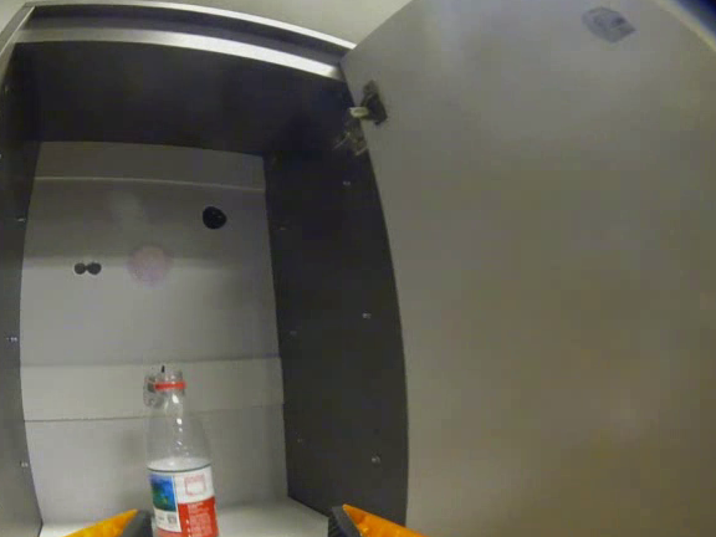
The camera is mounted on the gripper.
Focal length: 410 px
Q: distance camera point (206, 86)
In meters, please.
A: Approximately 0.390m.
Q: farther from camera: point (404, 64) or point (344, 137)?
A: The farther one is point (344, 137).
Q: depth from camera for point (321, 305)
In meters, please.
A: 0.465m.
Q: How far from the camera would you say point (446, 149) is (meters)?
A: 0.312m, roughly.
